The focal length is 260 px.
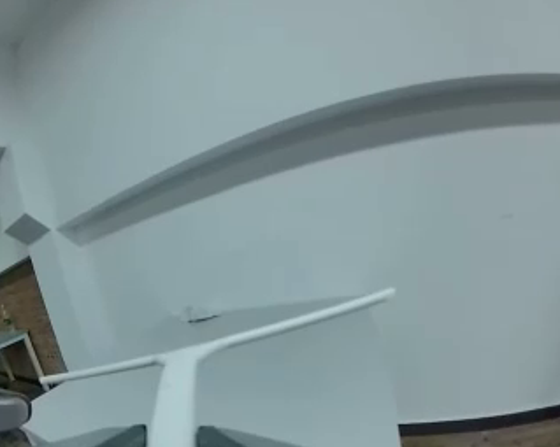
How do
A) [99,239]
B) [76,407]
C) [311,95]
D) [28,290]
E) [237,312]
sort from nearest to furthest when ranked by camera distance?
[76,407] < [311,95] < [237,312] < [99,239] < [28,290]

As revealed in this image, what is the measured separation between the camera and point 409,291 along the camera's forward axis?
111.4cm

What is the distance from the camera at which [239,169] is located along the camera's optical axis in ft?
3.99

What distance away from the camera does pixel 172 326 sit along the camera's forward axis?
1.11 metres

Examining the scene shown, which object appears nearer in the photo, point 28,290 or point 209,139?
point 209,139

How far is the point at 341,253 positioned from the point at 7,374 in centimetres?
407.2

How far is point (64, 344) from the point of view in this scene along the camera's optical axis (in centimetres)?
129.4

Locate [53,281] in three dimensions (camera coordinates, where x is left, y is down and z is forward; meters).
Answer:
(1.446, 0.309, 1.272)

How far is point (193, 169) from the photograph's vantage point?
1.25 meters

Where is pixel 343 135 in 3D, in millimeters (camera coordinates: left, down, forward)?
(-258, -348, 1137)

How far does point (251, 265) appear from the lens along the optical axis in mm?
1227

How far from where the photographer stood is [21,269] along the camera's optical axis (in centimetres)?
161.4

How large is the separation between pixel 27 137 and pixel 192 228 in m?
1.32

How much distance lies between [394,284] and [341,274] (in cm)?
22.1

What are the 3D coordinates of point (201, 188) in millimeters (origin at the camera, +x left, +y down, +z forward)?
(362, -177, 1254)

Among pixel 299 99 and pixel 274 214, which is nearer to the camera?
pixel 299 99

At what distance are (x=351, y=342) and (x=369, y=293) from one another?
0.46 m

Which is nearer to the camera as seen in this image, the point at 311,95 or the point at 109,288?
the point at 311,95

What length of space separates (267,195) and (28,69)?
6.224 feet

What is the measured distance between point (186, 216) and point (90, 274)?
86.1 cm

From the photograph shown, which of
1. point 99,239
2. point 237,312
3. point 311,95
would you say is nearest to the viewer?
point 311,95

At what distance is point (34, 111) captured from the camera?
4.218ft

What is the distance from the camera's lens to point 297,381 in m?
0.55
